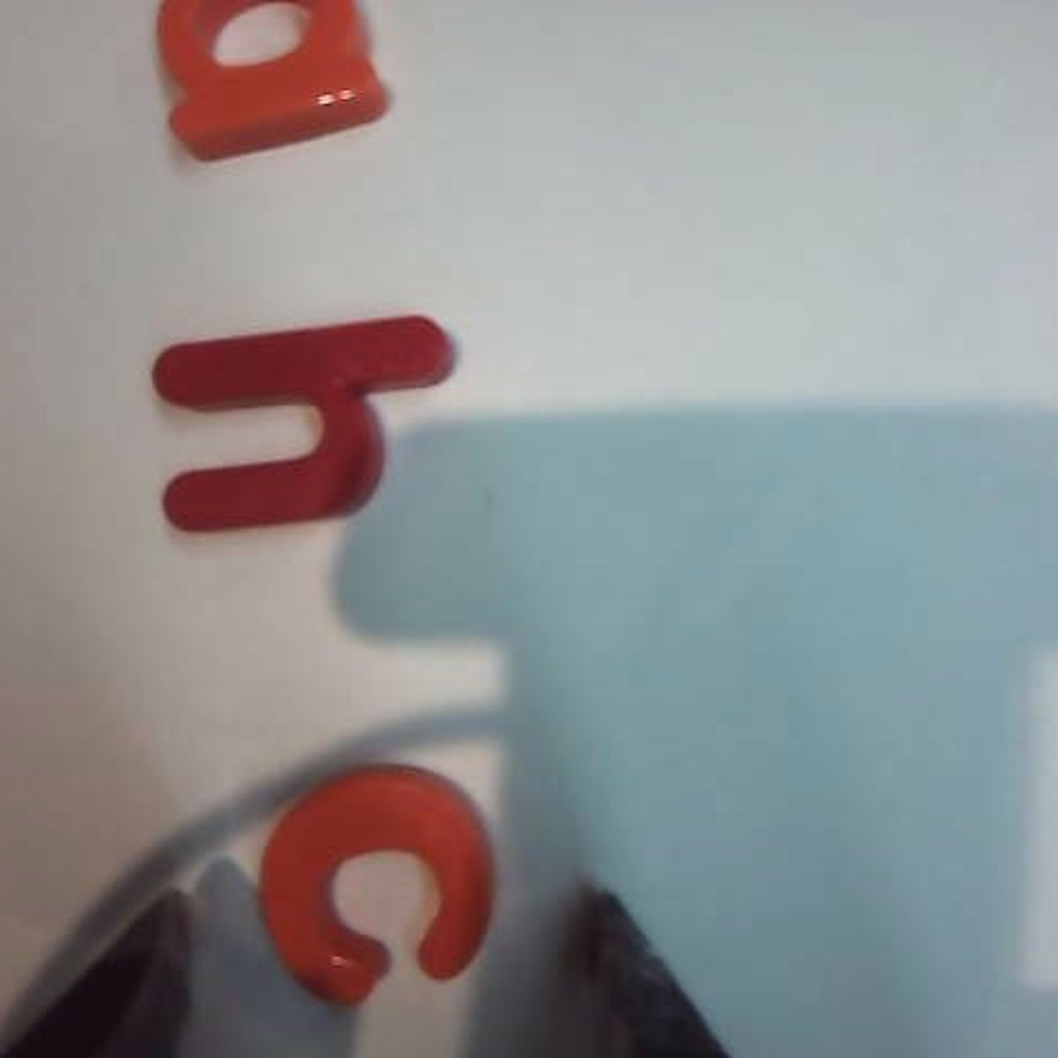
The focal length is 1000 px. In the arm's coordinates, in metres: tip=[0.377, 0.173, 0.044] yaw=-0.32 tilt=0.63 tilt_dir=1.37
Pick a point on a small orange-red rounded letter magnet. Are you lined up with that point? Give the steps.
Small orange-red rounded letter magnet: pixel (316, 89)
Where the gripper would land if it went straight down: (405, 886)
Offset right in the picture: about -0.011 m
Offset up in the picture: about 0.084 m
Picture right, in the arm's axes = (cos(yaw), sin(yaw)) = (cos(-0.32), sin(-0.32)) = (0.949, -0.315)
Picture up, in the arm's axes = (-sin(yaw), cos(yaw)) = (0.315, 0.949)
Move = offset right * picture right + offset up * picture up = -0.011 * (0.949, -0.315) + 0.084 * (0.315, 0.949) = (0.016, 0.083) m
Target = tip + move = (0.377, 0.173) + (0.016, 0.083) = (0.393, 0.256) m
Distance to move = sqrt(0.016^2 + 0.083^2) = 0.085 m
Lined up (within 0.02 m)? 0.085 >= 0.02, so no
